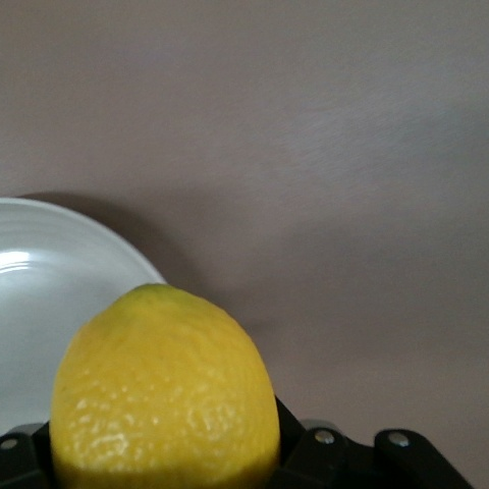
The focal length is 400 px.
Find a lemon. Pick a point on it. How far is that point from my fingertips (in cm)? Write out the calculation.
Where the fingertips would meet: at (180, 389), depth ≈ 16.4 cm
Lemon: at (164, 402), depth ≈ 9.3 cm
Ahead = object depth − fingertip depth = 9.3 − 16.4 = -7.1 cm
Right of the fingertips ≈ 0.1 cm
Down from the fingertips ≈ -2.3 cm
Total distance = √(ahead² + right² + down²) = √((-7.1)² + 0.1² + (-2.3)²) = 7.5 cm
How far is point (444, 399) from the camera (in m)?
0.229
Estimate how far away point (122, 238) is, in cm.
20.1
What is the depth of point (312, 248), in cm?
22.1
